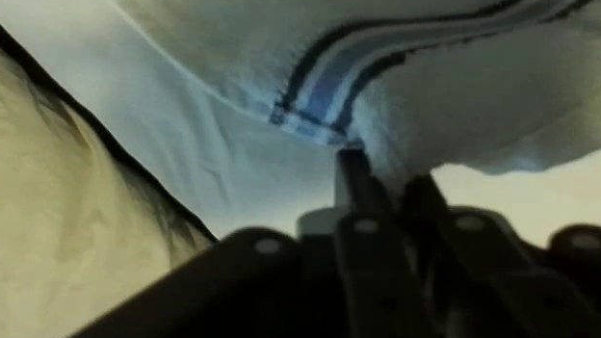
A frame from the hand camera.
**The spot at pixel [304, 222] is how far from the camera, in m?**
Approx. 0.145 meters.

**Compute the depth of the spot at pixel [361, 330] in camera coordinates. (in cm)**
Approx. 9.5 centimeters.

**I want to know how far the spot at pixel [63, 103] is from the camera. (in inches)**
Approx. 13.2 inches.

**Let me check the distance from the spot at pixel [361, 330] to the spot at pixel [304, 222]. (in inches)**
Approx. 2.0 inches.

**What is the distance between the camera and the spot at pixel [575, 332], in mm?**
Approx. 96 millimeters.

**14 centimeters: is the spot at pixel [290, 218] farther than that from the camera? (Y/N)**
Y.

